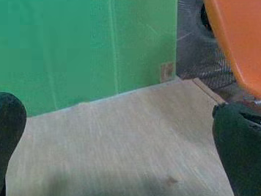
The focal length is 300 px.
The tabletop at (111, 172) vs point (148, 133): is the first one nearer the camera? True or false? True.
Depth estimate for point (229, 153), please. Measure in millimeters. ~95 mm.
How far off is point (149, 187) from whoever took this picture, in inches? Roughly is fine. ~11 in.
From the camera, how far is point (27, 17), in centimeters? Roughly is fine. ~31 cm.
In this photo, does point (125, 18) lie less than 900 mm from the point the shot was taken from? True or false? True.
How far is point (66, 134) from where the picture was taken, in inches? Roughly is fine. ~13 in.
